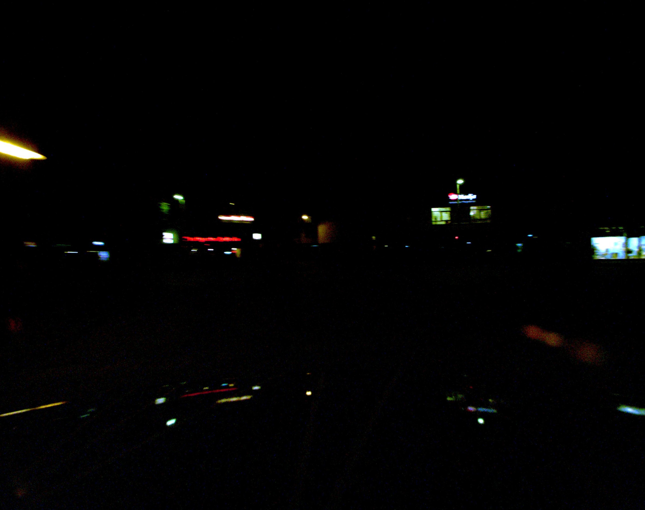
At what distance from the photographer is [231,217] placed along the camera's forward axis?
1289 inches

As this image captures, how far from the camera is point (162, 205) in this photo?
23.6 metres

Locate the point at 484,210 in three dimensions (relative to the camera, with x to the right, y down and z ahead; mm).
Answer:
(17409, -5117, 24542)

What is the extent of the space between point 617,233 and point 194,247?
52.4 m

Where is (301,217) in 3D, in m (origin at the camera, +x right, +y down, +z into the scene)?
(-4.95, -8.68, 49.54)

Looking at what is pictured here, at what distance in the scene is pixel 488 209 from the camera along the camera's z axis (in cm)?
2454

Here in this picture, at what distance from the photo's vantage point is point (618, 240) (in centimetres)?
2321

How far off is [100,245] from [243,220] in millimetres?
18931

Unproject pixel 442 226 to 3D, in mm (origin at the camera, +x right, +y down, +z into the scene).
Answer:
(13131, -3368, 25025)

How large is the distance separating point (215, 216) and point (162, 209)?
8078 mm

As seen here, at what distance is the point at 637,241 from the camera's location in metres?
22.8

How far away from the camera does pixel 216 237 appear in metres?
31.9

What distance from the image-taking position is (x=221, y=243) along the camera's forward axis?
3211cm

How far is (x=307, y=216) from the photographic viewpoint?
4136cm

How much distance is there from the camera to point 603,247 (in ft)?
78.0

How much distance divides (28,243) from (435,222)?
55.8 metres
